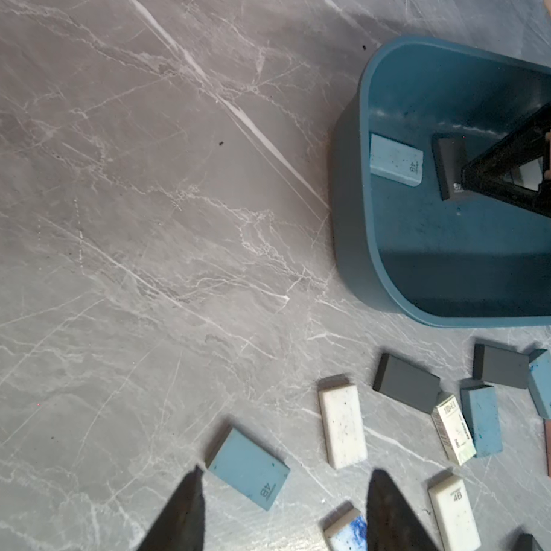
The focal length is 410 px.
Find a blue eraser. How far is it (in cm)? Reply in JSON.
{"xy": [248, 470], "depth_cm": 23.2}
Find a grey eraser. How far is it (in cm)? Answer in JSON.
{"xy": [447, 167], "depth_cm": 30.8}
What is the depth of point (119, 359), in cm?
22.6
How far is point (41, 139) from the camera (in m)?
0.23
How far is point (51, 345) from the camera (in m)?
0.22
